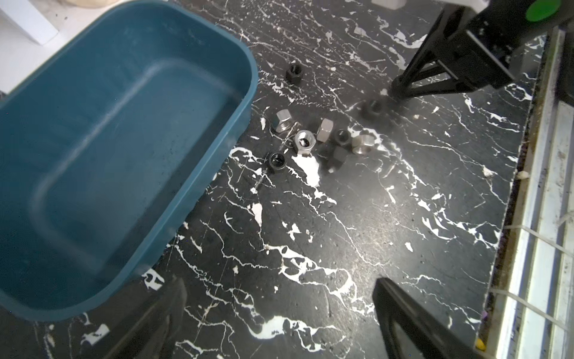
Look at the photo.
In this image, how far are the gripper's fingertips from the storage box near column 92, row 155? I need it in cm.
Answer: 24.4 cm
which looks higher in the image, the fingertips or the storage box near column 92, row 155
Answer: the storage box near column 92, row 155
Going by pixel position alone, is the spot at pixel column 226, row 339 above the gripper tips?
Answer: no
